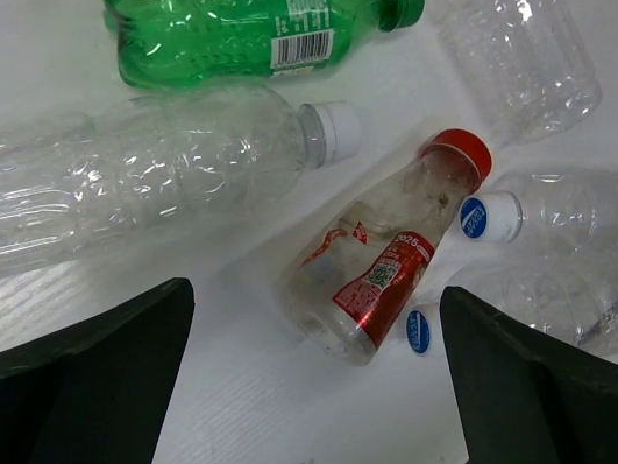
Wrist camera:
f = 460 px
Is pixel column 570, row 225 in excess of 6 inches from the lens? Answer yes or no.
Yes.

Work out whether pixel column 533, row 438 or pixel column 313, row 233 is the more distant one.
pixel column 313, row 233

Give the depth of pixel column 295, row 121 relative to the camera. (Unit: inches) Round it.
10

How far does pixel column 542, row 119 lie from the point of view of this shot (inches)? Round it.
13

Depth of pixel column 462, row 88 from the viewer (inches)? Round it.
12

